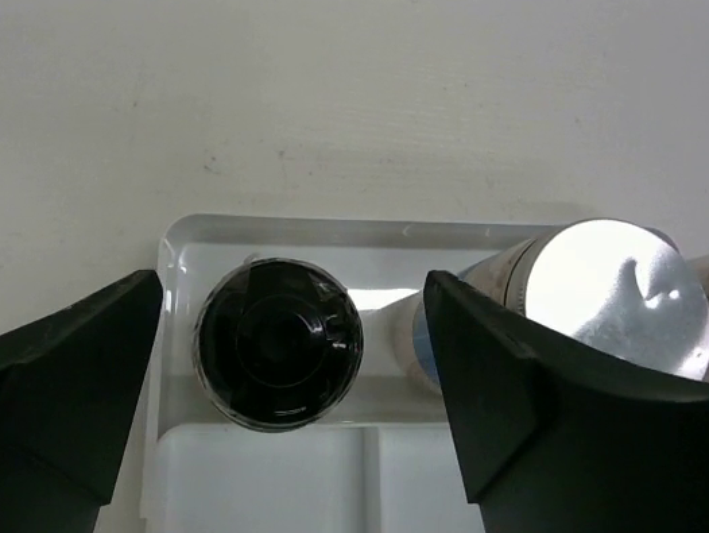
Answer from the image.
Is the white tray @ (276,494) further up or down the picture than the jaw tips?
Down.

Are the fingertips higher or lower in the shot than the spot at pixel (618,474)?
Higher.

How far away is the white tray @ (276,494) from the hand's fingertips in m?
0.163 m.

